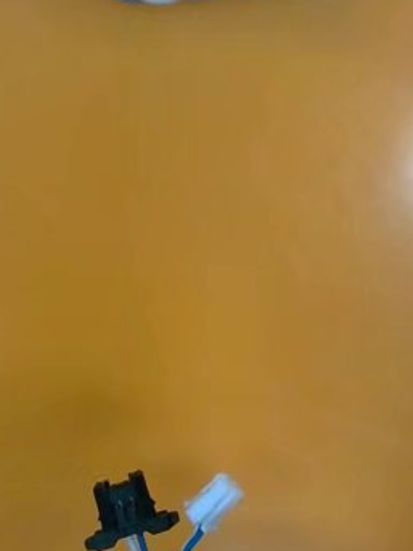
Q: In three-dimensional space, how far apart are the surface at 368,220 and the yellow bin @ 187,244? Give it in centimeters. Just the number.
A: 3.3
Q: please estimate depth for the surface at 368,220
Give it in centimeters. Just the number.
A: 11.6
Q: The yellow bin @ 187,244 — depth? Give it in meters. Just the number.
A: 0.114
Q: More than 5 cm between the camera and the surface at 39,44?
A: Yes.
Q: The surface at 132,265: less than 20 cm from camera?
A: Yes.
